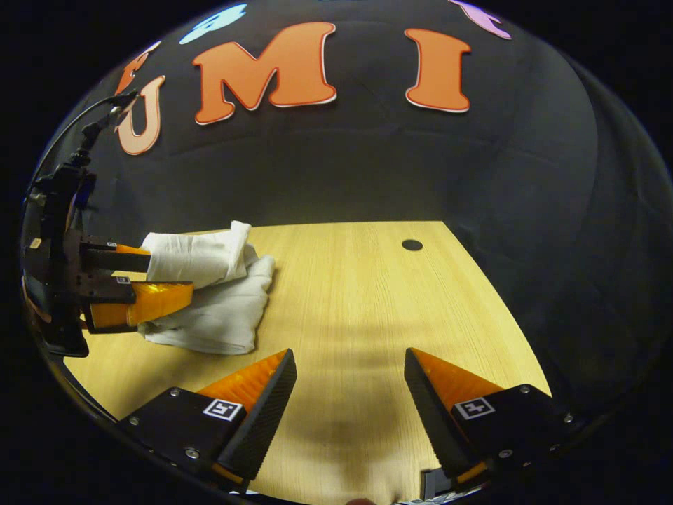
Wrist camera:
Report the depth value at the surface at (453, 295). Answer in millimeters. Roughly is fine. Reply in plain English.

That's 368 millimeters.

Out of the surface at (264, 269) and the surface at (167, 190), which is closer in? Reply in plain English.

The surface at (264, 269), I think.

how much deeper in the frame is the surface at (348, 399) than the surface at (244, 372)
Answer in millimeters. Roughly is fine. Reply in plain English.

Approximately 121 millimeters.

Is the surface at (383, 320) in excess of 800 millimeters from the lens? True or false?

False.

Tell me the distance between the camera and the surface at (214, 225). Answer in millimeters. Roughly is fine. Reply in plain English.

I'd estimate 665 millimeters.

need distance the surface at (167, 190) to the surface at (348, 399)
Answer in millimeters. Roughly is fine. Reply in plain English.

About 800 millimeters apart.

